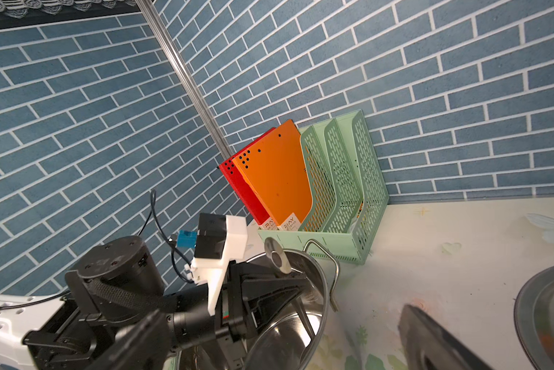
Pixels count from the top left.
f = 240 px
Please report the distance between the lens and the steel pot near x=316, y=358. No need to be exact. 12 inches
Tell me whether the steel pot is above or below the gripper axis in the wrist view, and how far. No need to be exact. down 9 inches
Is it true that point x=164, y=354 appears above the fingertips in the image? no
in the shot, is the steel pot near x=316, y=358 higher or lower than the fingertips lower
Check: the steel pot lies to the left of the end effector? no
